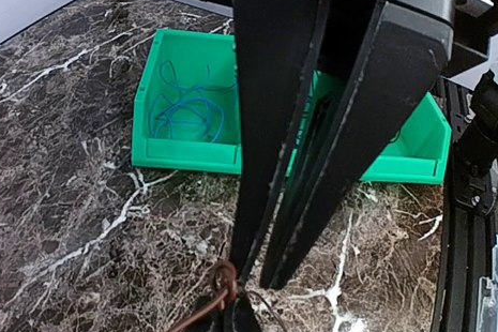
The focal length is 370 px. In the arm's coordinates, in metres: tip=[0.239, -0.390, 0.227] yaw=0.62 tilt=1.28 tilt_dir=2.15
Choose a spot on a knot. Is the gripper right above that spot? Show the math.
Knot: pixel (225, 273)
Going straight down, the gripper lands at: (223, 308)
Offset right in the picture ≈ 0.000 m
Offset up in the picture ≈ 0.006 m
Picture right, in the arm's axes = (cos(yaw), sin(yaw)) = (cos(0.62), sin(0.62)) = (0.814, 0.581)
Picture up, in the arm's axes = (-sin(yaw), cos(yaw)) = (-0.581, 0.814)
Move = offset right × picture right + offset up × picture up = 0.000 × (0.814, 0.581) + 0.006 × (-0.581, 0.814) = (-0.003, 0.005) m
New position = tip + move = (0.239, -0.390) + (-0.003, 0.005) = (0.236, -0.385) m
Distance to move = √((-0.003)² + 0.005²) = 0.006 m
Lined up (within 0.02 m)? 0.006 < 0.02, so yes
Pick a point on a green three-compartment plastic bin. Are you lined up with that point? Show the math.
Green three-compartment plastic bin: pixel (186, 120)
Going straight down, the gripper lands at: (223, 308)
Offset right in the picture ≈ -0.017 m
Offset up in the picture ≈ 0.302 m
Picture right, in the arm's axes = (cos(yaw), sin(yaw)) = (cos(0.62), sin(0.62)) = (0.814, 0.581)
Picture up, in the arm's axes = (-sin(yaw), cos(yaw)) = (-0.581, 0.814)
Move = offset right × picture right + offset up × picture up = -0.017 × (0.814, 0.581) + 0.302 × (-0.581, 0.814) = (-0.189, 0.236) m
New position = tip + move = (0.239, -0.390) + (-0.189, 0.236) = (0.050, -0.154) m
Distance to move = √((-0.189)² + 0.236²) = 0.302 m
Lined up (within 0.02 m)? 0.302 ≥ 0.02, so no
